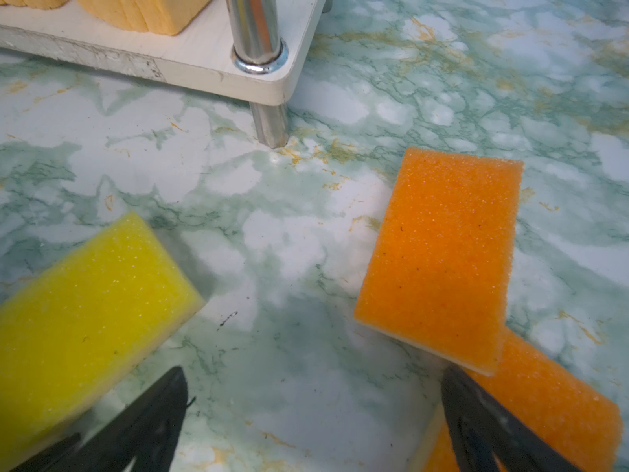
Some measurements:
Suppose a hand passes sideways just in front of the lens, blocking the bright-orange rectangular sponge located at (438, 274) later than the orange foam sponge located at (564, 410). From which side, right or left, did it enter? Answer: Right.
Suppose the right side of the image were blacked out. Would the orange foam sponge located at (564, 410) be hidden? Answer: Yes.
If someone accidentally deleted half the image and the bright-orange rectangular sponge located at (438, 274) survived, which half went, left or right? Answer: Left.
